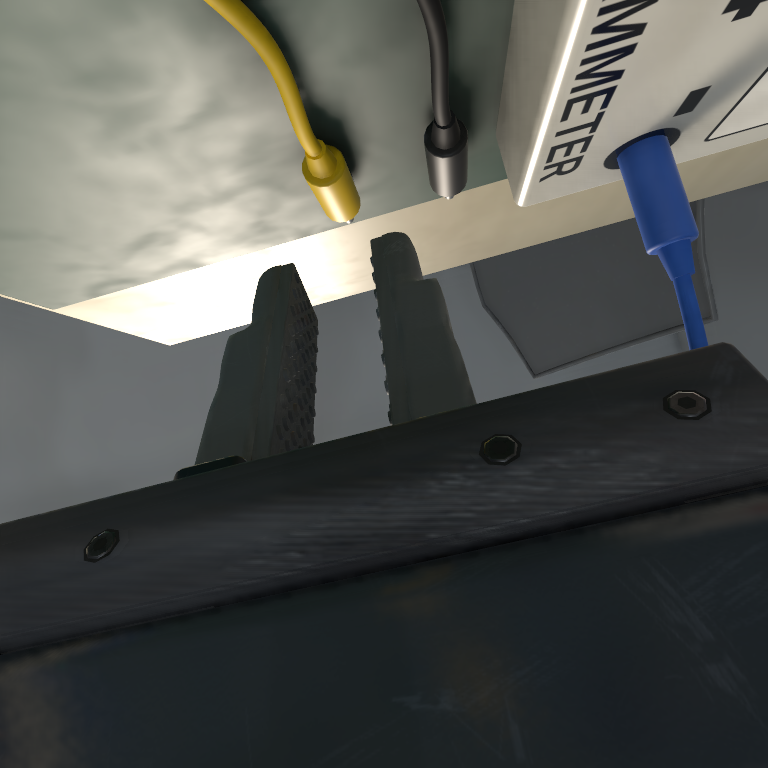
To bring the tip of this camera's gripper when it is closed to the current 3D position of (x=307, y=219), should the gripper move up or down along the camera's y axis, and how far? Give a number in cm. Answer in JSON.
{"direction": "up", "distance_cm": 2.9}

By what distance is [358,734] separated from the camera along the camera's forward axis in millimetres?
44

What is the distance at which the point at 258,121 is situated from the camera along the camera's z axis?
0.132 meters

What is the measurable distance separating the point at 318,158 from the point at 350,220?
0.145 feet

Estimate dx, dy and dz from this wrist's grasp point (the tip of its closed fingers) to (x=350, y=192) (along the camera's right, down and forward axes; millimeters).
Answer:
(2, -27, 5)

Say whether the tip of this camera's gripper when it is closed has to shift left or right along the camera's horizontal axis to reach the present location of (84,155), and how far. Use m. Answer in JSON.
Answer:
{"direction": "left", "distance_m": 0.059}

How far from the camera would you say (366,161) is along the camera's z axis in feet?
0.534

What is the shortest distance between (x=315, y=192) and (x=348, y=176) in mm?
10

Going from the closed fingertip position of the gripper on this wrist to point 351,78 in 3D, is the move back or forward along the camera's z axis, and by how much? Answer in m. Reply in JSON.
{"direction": "back", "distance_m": 0.028}

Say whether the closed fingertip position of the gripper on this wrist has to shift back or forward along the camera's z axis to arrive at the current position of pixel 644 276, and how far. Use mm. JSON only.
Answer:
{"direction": "forward", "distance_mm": 537}

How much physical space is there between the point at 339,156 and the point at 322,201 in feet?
0.050

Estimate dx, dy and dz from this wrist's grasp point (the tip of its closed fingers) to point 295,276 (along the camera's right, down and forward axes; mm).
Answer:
(-12, 0, -8)

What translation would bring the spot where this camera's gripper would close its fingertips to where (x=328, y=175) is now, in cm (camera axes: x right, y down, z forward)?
(-0.3, -2.7, -0.7)

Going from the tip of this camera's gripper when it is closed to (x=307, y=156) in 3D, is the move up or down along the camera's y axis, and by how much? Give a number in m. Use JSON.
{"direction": "up", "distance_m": 0.029}

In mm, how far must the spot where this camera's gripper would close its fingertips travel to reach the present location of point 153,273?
92

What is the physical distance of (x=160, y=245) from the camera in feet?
0.605

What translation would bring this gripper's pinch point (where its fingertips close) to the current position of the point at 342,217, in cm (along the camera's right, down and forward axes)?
(-0.1, -2.3, 1.6)

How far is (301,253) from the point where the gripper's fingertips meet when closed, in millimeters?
98

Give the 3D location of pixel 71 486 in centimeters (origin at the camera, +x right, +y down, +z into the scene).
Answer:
(-68.9, 22.6, 120.9)

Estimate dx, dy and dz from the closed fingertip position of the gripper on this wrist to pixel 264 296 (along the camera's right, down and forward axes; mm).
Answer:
(-18, 7, -18)
